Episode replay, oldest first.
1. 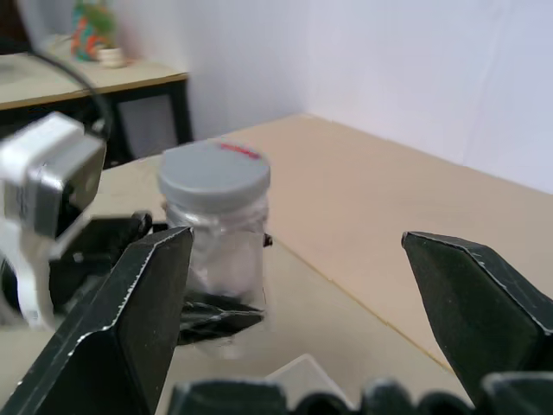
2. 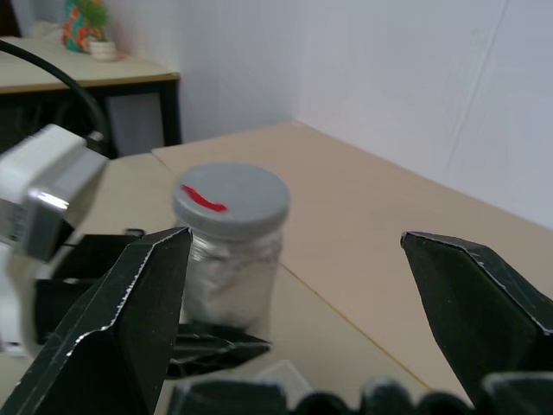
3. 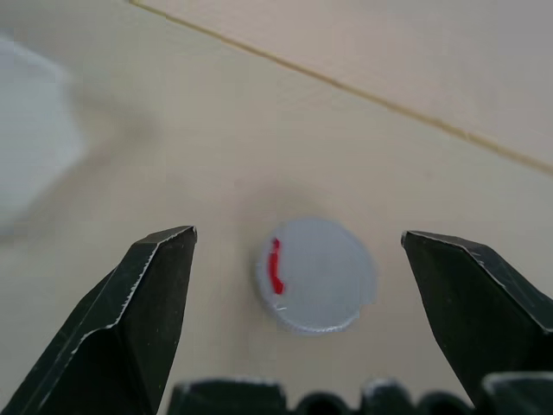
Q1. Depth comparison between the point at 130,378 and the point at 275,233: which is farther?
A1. point at 275,233

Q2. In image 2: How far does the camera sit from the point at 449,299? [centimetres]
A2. 7.9

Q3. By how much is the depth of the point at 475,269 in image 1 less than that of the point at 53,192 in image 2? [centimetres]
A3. 5.3

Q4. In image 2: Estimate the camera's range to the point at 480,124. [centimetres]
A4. 55.9

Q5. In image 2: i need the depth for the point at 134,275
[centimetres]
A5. 6.6

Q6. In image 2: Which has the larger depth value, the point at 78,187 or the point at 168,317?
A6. point at 78,187

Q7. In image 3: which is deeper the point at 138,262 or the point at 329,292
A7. point at 329,292

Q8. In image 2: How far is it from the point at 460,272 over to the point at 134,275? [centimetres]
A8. 6.9

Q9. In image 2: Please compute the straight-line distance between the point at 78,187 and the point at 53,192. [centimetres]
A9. 1.0

